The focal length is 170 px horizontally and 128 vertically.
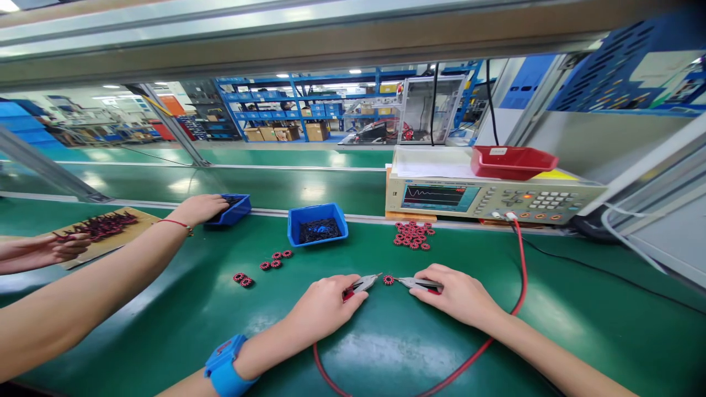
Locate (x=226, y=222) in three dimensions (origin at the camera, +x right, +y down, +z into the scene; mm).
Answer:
(-328, 67, 438)

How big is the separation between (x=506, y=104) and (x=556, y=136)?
392 millimetres

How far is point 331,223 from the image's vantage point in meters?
0.455

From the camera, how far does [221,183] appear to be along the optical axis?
1072 mm

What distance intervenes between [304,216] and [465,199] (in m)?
0.386

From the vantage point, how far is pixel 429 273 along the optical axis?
27.6 cm

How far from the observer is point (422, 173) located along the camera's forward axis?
0.400 meters

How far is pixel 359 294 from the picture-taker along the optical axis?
25.7cm

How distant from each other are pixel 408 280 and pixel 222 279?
0.345 m

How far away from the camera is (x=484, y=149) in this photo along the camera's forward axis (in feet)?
1.387

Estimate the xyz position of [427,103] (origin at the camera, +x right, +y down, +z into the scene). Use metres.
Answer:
(0.590, -1.083, 1.432)

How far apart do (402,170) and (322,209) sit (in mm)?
238

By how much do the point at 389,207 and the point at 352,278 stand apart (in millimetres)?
249

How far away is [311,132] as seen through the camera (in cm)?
423.6

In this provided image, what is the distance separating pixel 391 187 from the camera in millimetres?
407

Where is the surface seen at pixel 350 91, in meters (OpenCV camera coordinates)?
(-0.187, -4.797, 5.637)

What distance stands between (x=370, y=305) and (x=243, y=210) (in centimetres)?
45.8

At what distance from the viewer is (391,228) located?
1.432ft
